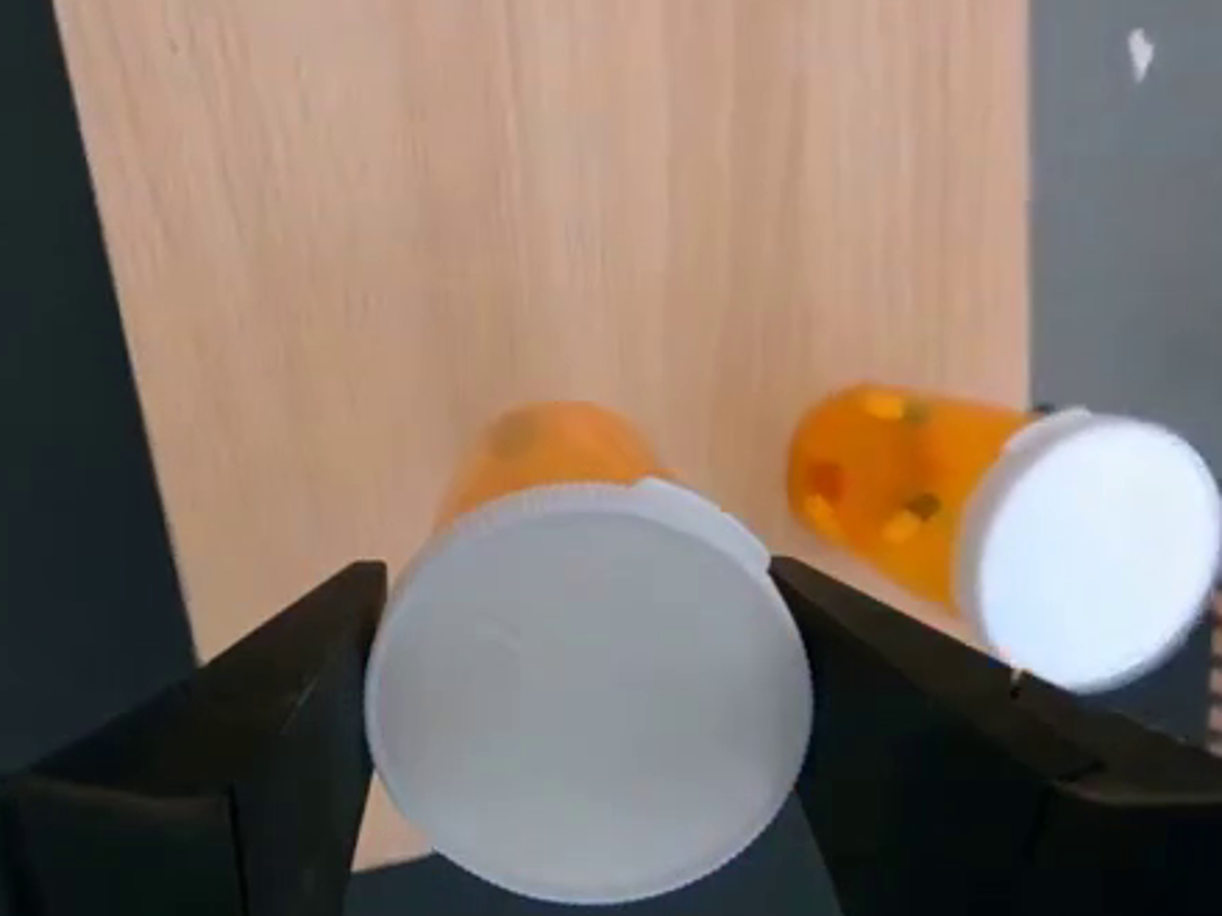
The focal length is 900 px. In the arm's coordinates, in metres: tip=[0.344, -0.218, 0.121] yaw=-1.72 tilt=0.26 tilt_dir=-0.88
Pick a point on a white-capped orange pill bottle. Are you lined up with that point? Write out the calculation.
White-capped orange pill bottle: pixel (580, 664)
Spot straight below the gripper: (566, 592)
Error right in the image ≈ -0.005 m
Error up in the image ≈ 0.001 m
Image right, in the arm's axes = (cos(yaw), sin(yaw)) = (cos(-1.72), sin(-1.72)) = (-0.149, -0.989)
Image up, in the arm's axes = (-sin(yaw), cos(yaw)) = (0.989, -0.149)
Move = error right × image right + error up × image up = -0.005 × (-0.149, -0.989) + 0.001 × (0.989, -0.149) = (0.002, 0.005) m
New position = tip + move = (0.344, -0.218) + (0.002, 0.005) = (0.346, -0.213) m
Distance to move = √(0.002² + 0.005²) = 0.005 m
Lined up (within 0.02 m)? 0.005 < 0.02, so yes
